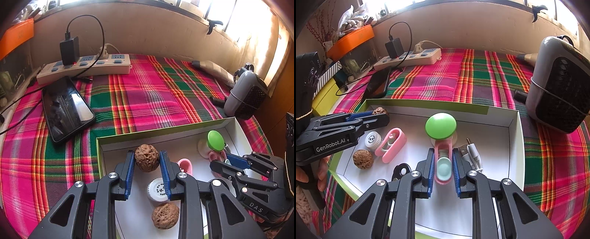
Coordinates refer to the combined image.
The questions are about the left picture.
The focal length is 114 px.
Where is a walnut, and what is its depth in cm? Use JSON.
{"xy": [146, 160], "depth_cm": 10.7}
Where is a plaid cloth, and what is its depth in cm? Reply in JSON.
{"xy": [147, 95], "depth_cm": 20.6}
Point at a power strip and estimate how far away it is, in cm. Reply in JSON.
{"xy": [105, 70], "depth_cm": 22.1}
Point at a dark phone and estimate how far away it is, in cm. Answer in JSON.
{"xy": [67, 108], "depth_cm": 14.7}
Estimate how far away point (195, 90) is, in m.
0.267
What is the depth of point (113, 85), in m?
0.210
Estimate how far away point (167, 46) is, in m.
0.356
